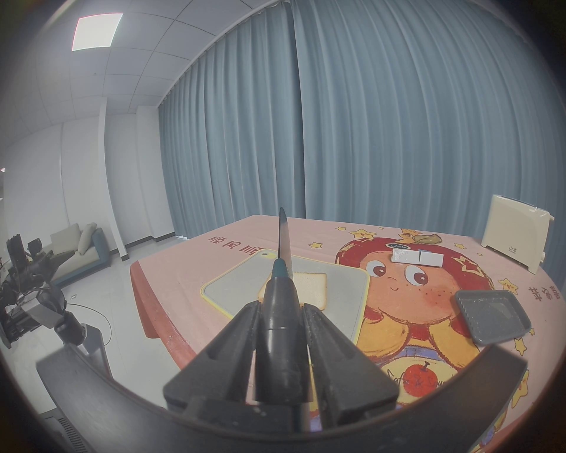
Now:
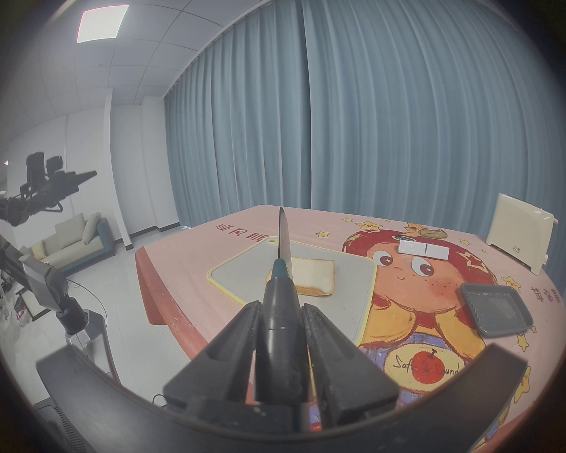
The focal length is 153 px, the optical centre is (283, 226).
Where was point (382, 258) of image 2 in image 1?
[375, 269]
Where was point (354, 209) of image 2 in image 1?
[349, 217]
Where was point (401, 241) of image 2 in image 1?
[394, 250]
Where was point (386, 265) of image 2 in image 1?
[379, 275]
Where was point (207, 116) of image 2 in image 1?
[201, 125]
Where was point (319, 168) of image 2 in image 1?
[312, 176]
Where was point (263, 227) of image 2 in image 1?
[257, 239]
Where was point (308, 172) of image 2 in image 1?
[302, 180]
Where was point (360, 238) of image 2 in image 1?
[353, 248]
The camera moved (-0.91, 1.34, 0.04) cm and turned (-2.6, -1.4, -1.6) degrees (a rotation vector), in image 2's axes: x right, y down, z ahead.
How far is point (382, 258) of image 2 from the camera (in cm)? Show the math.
Match in image 1: (375, 269)
Lens distortion: too large to triangulate
Depth ≈ 26.5 cm
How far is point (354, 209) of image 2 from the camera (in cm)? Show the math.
Match in image 1: (349, 217)
Lens distortion: small
Without the rotation = (349, 217) rotated by (2.6, 1.4, 1.6) degrees = (354, 212)
Parallax in y = 212 − 209 = 3 px, too small to triangulate
Depth ≈ 101.5 cm
